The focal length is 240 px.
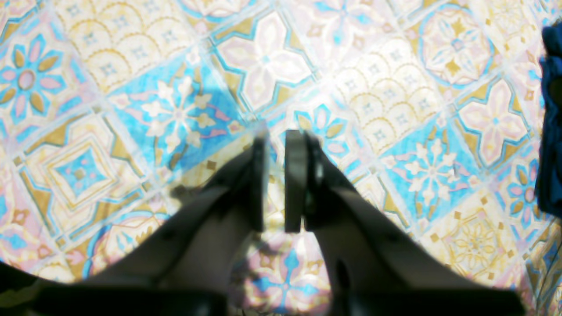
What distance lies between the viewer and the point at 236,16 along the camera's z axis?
21.2cm

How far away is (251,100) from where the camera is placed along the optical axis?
212mm

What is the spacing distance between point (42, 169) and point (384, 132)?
0.298 meters

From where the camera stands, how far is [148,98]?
7.94 inches

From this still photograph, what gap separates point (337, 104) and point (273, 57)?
0.073m

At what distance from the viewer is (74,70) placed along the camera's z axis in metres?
0.194

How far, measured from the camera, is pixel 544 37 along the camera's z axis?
0.256 m

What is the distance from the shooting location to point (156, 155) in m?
0.201

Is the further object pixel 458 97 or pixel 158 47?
pixel 458 97

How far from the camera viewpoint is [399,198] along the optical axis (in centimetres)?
23.0

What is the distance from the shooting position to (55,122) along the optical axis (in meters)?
0.192

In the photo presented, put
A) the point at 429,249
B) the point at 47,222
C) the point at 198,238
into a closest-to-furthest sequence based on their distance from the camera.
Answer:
the point at 198,238 → the point at 47,222 → the point at 429,249

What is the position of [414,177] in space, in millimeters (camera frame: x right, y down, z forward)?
(126, 16, 233)

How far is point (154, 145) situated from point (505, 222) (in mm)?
350

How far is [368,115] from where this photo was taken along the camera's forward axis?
0.227m

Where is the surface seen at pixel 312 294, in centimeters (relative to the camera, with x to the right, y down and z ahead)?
(2.5, 12.1, 21.6)

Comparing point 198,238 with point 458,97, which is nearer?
point 198,238

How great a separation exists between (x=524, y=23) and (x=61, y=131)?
1.520ft

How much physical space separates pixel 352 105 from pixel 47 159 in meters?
0.264

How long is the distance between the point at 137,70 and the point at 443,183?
30.1 cm

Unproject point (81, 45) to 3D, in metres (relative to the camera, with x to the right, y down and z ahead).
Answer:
(-0.169, -0.096, 0.195)

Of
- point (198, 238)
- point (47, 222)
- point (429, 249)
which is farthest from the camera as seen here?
point (429, 249)

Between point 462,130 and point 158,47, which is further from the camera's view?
point 462,130
